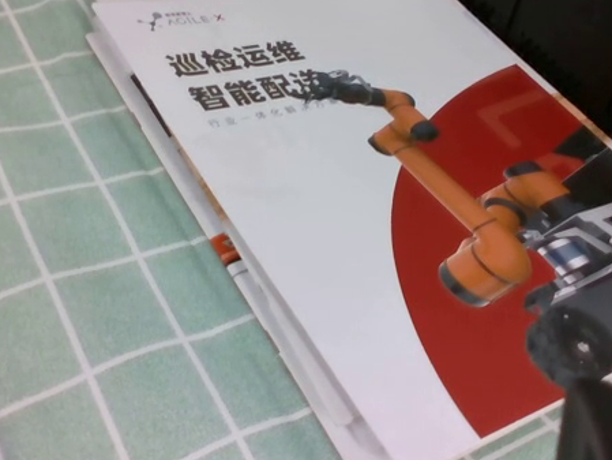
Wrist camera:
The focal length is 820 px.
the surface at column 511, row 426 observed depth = 32.9 cm
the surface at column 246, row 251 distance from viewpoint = 36.9 cm
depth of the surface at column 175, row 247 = 37.5 cm
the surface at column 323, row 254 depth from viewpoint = 37.1 cm
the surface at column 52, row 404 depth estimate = 31.7 cm
